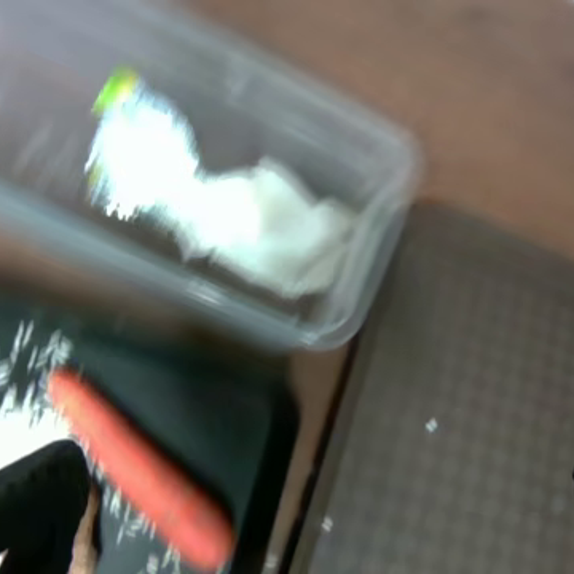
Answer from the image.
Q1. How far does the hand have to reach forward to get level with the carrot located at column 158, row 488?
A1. 0.127 m.

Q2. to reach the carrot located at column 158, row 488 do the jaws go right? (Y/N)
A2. N.

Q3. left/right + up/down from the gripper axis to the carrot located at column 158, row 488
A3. Left 0.094 m, then down 0.144 m.

